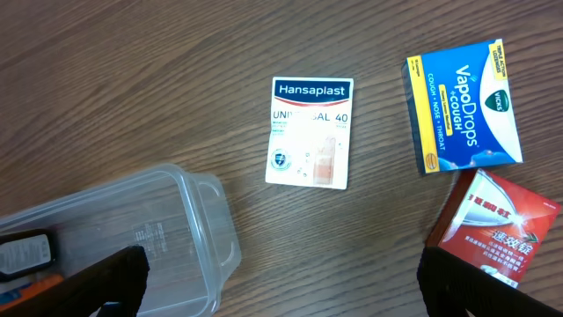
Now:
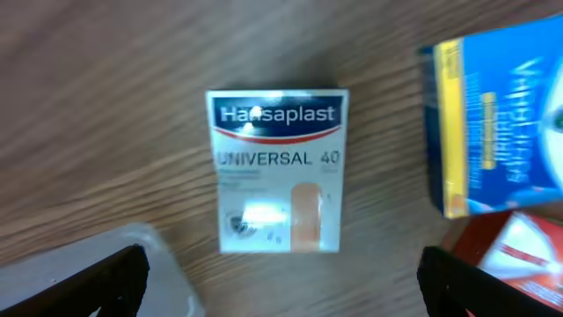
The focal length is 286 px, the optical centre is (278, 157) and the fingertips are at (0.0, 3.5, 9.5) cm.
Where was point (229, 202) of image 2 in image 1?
[275, 143]
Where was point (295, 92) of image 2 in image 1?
[322, 78]
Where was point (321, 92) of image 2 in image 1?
[337, 79]
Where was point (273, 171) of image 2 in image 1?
[305, 123]
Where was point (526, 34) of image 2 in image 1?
[460, 52]
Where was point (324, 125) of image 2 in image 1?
[338, 97]
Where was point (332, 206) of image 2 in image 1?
[342, 153]
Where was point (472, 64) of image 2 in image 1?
[429, 68]
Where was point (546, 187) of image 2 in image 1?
[493, 150]
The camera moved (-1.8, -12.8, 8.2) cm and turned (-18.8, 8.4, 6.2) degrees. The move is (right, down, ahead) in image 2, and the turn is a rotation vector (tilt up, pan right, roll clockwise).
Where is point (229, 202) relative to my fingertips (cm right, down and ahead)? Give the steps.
Same point in image 1: (275, 143)
Lens distortion: small
Corrected for the turn = (275, 143) rotated by (18.8, -8.4, -6.2) degrees = (224, 46)
Parallax in y = 46 − 202 = -156 px
Pixels from centre = 46 − 157 = -111 px
Depth = (focal length × move down − pixels from centre × move ahead) ÷ parallax = (286 × (-12.8) − (-111) × 8.2) ÷ (-156) = (-3660.8 − (-910.2)) ÷ (-156) = -2750.6 ÷ (-156) = 17.6 cm
Right of the camera = (x − centre x) × depth ÷ focal length = (229 − 278) × 17.6 ÷ 286 = -3.0 cm
Down from the camera = (y − centre y) × depth ÷ focal length = (202 − 157) × 17.6 ÷ 286 = 2.8 cm
Offset = (right, down, depth) − fingertips = (-3.0, 2.8, 17.6) − (0.0, 3.5, 9.5) = (-3.0, -0.7, 8.1) cm
Between the fingers? no
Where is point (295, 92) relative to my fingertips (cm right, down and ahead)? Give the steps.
Same point in image 1: (322, 78)
Lens distortion: small
Corrected for the turn = (322, 78) rotated by (18.8, -8.4, -6.2) degrees = (267, -39)
Parallax in y = -39 − 92 = -131 px
Pixels from centre = -39 − 157 = -196 px
Depth = (focal length × move down − pixels from centre × move ahead) ÷ parallax = (286 × (-12.8) − (-196) × 8.2) ÷ (-131) = (-3660.8 − (-1607.2)) ÷ (-131) = -2053.6 ÷ (-131) = 15.7 cm
Right of the camera = (x − centre x) × depth ÷ focal length = (295 − 278) × 15.7 ÷ 286 = 0.9 cm
Down from the camera = (y − centre y) × depth ÷ focal length = (92 − 157) × 15.7 ÷ 286 = -3.6 cm
Offset = (right, down, depth) − fingertips = (0.9, -3.6, 15.7) − (0.0, 3.5, 9.5) = (0.9, -7.1, 6.2) cm
Between the fingers? no
